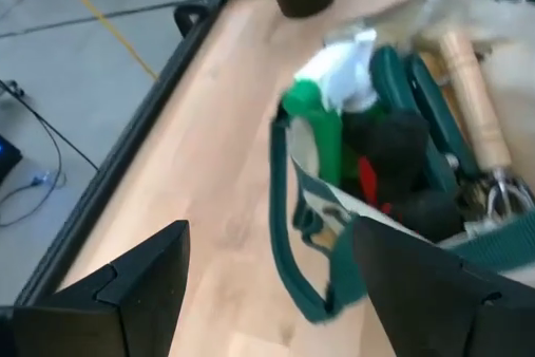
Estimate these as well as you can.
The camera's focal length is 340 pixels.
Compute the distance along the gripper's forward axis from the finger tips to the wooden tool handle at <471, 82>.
10.8 centimeters or so.
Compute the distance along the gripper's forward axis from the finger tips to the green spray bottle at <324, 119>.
8.5 centimeters or so.
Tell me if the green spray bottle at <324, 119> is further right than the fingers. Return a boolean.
true
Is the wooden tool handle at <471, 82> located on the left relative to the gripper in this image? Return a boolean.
false
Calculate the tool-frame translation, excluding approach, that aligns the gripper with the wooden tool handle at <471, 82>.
Go 12.8 centimeters right and 3.6 centimeters up.
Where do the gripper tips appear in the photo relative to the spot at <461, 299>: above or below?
In the photo, the gripper tips are above the spot at <461, 299>.
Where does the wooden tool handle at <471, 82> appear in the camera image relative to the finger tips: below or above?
In the camera image, the wooden tool handle at <471, 82> is above the finger tips.
